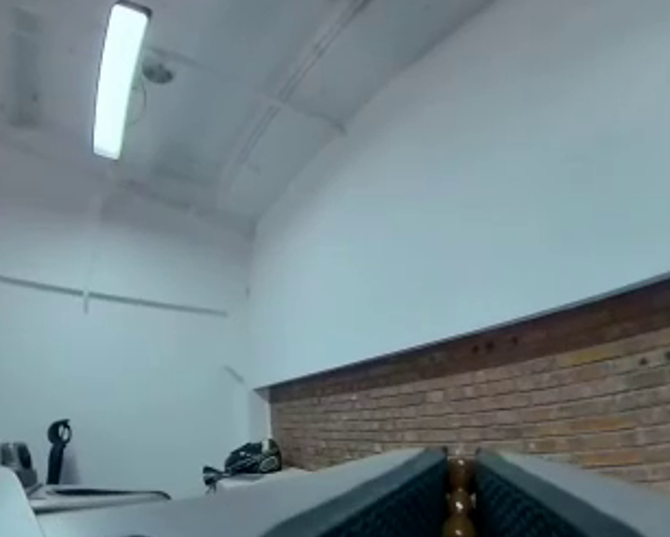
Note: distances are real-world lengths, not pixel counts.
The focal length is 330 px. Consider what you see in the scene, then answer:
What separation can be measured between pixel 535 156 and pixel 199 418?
3.15 meters

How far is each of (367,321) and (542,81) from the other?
1.33m

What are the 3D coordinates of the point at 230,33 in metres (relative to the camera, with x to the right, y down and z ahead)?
(-0.708, -1.372, 1.856)

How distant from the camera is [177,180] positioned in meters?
3.15

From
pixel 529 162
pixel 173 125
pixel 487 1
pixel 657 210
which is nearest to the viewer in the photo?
pixel 657 210

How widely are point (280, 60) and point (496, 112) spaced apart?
144.7 centimetres

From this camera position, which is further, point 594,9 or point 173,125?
point 173,125

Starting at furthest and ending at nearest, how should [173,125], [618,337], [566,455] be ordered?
[173,125]
[566,455]
[618,337]

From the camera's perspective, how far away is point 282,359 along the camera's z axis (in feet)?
8.11

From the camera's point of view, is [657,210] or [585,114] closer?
[657,210]

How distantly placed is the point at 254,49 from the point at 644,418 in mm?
2636

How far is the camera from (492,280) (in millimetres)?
1056

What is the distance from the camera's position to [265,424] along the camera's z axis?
292.6 centimetres

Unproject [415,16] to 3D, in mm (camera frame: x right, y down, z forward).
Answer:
(334, -1382, 1552)

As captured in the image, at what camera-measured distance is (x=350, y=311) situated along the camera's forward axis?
1.80 meters

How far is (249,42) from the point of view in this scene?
1.90m

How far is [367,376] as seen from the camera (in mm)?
1802

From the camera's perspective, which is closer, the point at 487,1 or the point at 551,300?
the point at 551,300

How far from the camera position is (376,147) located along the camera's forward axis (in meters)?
1.91

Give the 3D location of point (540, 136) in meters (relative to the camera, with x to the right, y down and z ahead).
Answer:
(0.697, -0.499, 0.985)

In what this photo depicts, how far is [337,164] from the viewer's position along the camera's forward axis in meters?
2.29

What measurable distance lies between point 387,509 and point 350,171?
2.15m

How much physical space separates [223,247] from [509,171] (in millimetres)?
2990
